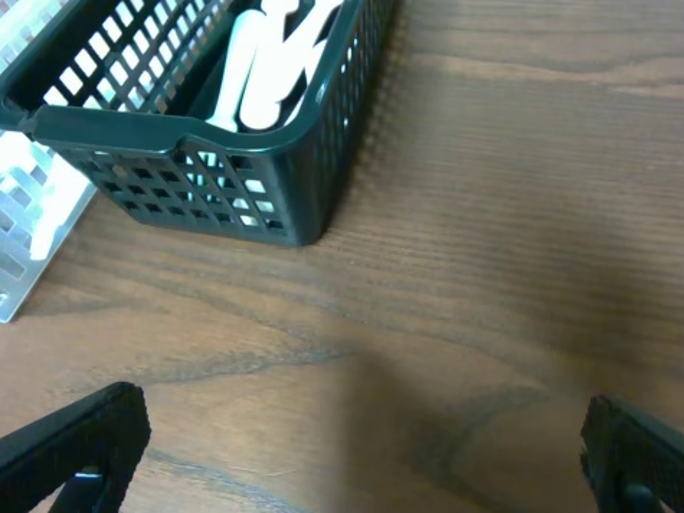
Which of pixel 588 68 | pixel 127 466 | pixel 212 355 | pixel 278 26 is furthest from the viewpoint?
pixel 278 26

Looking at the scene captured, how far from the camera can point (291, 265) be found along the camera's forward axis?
223 millimetres

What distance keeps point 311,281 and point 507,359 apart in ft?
0.30

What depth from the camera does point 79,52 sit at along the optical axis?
0.21 meters

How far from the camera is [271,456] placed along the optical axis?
0.591ft

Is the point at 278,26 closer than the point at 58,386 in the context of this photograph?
No

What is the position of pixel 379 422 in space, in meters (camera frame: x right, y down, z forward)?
(0.015, 0.065, 0.181)

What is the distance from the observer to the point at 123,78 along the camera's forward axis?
0.24 metres

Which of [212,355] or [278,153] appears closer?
[278,153]

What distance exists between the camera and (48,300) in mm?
230

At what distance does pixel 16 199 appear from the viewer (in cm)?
21.8

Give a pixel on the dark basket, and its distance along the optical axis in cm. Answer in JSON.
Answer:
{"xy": [177, 134], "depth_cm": 14.6}

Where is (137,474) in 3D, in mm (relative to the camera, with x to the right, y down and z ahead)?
(-79, 84, 183)

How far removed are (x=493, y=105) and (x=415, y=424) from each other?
181mm

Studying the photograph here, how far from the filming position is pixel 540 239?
0.21 meters

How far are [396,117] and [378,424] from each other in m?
0.17

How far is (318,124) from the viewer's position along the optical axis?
0.15 m

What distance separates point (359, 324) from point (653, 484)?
137 mm
